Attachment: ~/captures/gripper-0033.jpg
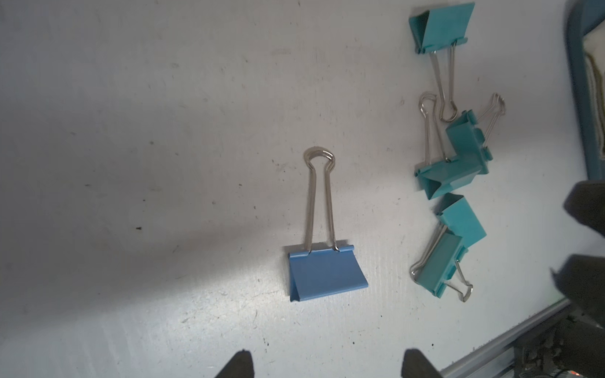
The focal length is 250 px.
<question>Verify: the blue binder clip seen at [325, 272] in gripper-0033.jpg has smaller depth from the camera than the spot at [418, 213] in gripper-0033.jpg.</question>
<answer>yes</answer>
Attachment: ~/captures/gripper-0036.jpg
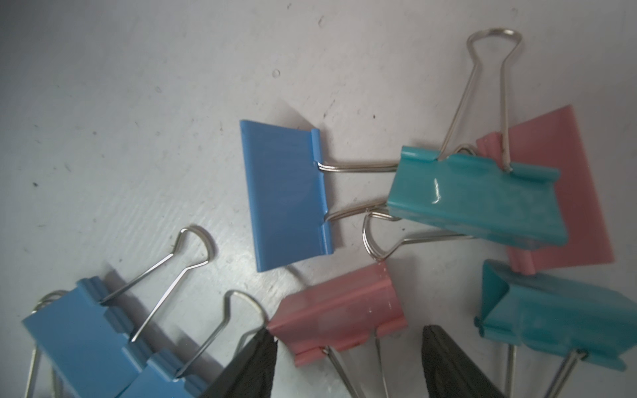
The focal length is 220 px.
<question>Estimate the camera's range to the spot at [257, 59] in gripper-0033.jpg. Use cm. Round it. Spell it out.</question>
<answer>sixteen centimetres</answer>
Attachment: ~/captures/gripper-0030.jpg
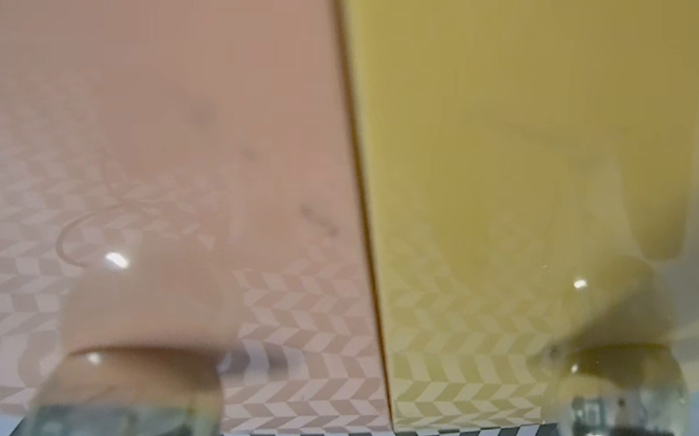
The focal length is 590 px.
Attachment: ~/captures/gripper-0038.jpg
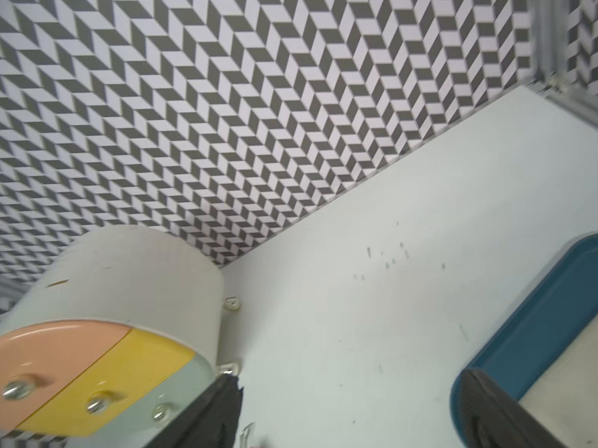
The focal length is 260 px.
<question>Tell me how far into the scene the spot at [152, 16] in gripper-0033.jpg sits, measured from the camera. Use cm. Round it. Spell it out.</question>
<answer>fourteen centimetres</answer>
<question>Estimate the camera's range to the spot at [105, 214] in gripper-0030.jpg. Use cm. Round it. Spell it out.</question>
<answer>six centimetres</answer>
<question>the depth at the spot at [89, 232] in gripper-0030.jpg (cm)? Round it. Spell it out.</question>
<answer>seven centimetres</answer>
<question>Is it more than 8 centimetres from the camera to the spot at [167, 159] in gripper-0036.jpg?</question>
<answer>yes</answer>
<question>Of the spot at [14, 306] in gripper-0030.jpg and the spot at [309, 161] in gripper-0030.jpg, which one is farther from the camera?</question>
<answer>the spot at [14, 306] in gripper-0030.jpg</answer>
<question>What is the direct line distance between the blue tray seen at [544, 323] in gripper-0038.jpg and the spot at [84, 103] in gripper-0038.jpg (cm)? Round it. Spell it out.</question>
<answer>sixty-four centimetres</answer>
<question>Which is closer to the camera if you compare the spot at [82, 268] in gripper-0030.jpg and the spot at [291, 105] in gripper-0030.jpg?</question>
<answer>the spot at [291, 105] in gripper-0030.jpg</answer>
